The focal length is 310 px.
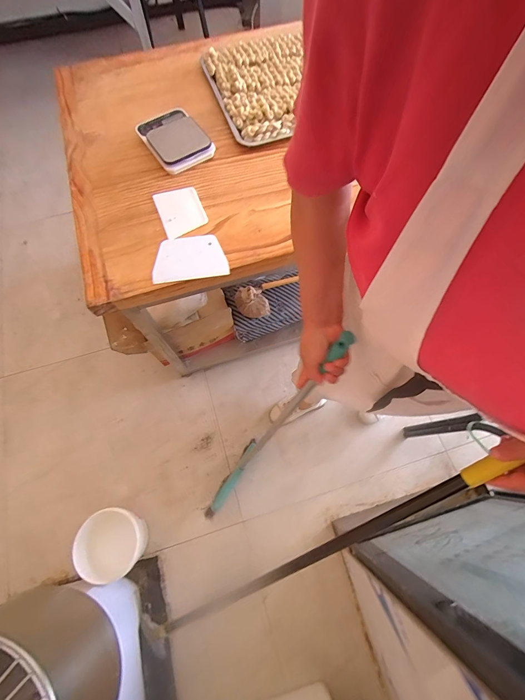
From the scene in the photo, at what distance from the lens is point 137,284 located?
2.093 feet

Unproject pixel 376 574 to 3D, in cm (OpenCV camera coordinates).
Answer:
(25.5, 50.2, 69.2)

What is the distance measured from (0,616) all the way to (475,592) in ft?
3.178

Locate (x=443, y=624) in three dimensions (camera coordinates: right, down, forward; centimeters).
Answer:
(26.0, 39.3, 44.5)

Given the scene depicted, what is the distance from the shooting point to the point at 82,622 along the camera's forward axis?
0.770 meters

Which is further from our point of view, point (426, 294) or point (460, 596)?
point (460, 596)

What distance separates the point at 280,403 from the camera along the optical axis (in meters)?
1.223

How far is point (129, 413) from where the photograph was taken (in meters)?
1.185

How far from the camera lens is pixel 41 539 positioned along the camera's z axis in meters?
1.019

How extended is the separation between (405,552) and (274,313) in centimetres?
78.1

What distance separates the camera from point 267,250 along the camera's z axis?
25.82 inches

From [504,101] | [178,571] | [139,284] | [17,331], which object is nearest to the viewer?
[504,101]

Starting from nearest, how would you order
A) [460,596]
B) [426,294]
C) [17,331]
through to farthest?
1. [426,294]
2. [460,596]
3. [17,331]

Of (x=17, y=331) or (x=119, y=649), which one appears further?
(x=17, y=331)

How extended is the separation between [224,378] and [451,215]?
1151mm

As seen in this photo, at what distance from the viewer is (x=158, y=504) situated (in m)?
1.074

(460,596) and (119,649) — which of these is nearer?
(460,596)

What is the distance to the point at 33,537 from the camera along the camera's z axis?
1020 millimetres

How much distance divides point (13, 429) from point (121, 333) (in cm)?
55.4

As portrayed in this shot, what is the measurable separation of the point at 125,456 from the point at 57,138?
119.2cm

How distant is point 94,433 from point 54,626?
1.796 ft

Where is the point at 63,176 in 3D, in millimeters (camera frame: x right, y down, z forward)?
(-805, -700, 1251)

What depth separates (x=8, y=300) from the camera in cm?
120.4
